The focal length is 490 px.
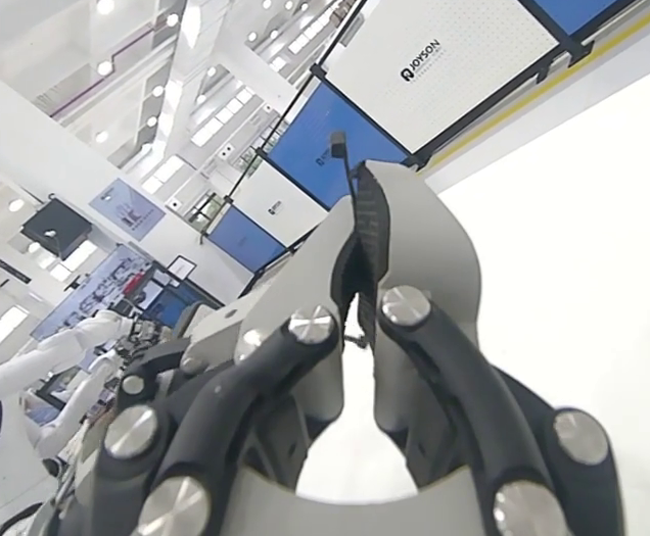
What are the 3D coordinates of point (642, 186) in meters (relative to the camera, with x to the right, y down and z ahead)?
(0.244, -0.064, 0.320)

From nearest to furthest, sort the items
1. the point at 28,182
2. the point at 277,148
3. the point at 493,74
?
the point at 493,74 < the point at 277,148 < the point at 28,182

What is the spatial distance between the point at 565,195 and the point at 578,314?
0.146 meters

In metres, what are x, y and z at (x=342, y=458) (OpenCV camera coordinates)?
(0.024, 0.170, 0.454)

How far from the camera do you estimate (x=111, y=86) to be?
6892mm

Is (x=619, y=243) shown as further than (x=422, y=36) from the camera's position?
No

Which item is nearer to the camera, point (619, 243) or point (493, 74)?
point (619, 243)

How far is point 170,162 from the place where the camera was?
23.655 ft

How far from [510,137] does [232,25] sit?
603.9 centimetres

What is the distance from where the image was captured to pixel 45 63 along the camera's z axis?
249.77 inches

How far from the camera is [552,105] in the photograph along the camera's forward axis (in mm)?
1970

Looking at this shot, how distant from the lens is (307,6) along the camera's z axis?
22.740 feet

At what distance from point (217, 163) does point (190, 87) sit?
1.262 m

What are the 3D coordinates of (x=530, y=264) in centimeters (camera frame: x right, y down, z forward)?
(18.2, -0.6, 38.3)

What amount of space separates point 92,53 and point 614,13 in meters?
6.974

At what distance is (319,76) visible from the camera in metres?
3.133

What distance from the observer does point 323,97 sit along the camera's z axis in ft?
10.654

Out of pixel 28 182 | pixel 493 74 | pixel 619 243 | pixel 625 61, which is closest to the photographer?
pixel 619 243

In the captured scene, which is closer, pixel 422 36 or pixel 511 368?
pixel 511 368

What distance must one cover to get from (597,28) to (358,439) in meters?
2.375

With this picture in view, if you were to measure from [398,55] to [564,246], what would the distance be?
2669 millimetres

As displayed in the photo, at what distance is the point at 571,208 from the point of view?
0.381m

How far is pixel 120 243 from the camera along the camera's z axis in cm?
548.0
